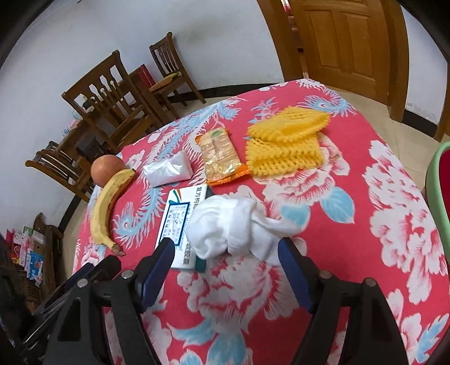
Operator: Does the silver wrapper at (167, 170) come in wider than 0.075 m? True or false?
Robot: False
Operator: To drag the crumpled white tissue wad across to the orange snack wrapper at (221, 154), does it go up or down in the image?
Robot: up
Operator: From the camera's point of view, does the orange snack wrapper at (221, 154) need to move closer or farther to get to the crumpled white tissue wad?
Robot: closer
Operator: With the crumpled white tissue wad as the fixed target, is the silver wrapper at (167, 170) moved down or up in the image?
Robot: down
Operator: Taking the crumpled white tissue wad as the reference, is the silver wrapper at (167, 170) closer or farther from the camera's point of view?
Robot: farther
